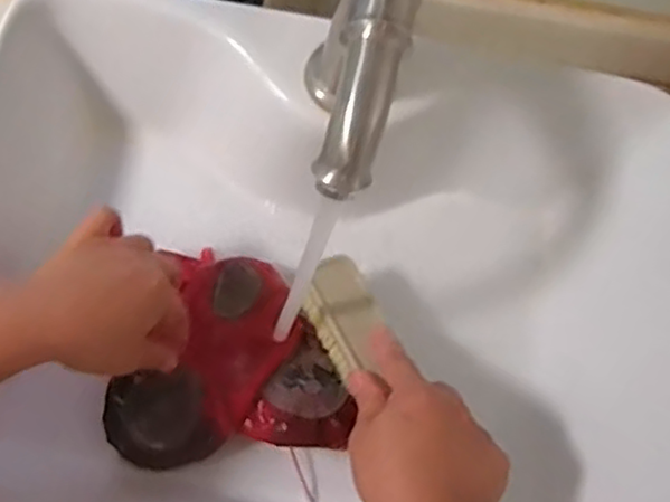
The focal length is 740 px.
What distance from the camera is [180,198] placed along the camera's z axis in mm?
548

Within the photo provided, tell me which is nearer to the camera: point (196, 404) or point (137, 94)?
point (196, 404)

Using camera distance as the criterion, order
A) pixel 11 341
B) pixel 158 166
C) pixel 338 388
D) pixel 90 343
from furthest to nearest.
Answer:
pixel 158 166 → pixel 338 388 → pixel 90 343 → pixel 11 341

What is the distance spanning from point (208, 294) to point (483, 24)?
1.036 feet

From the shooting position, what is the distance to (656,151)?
527 mm

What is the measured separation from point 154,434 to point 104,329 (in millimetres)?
121

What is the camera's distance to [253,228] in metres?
0.560

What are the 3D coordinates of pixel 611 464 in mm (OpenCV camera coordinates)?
(164, 132, 490)

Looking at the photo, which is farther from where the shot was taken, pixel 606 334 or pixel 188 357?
pixel 606 334

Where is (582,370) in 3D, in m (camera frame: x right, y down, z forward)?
(0.159, 0.080, 0.529)

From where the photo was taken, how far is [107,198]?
0.542 meters

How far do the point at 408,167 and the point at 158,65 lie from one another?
189 millimetres

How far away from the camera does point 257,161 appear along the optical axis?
547 millimetres

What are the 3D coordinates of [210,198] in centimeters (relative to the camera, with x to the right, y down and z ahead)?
(-9.5, -3.9, 55.2)

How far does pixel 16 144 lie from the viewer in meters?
0.467

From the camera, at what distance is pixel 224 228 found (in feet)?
1.831

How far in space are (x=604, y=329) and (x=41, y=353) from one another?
365mm

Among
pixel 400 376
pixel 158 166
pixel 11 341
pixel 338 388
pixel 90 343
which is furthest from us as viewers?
pixel 158 166

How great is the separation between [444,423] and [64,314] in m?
0.208

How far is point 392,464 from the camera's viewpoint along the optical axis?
1.299ft

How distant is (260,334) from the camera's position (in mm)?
491

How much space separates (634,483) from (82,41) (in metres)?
0.445

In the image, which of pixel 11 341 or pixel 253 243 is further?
pixel 253 243
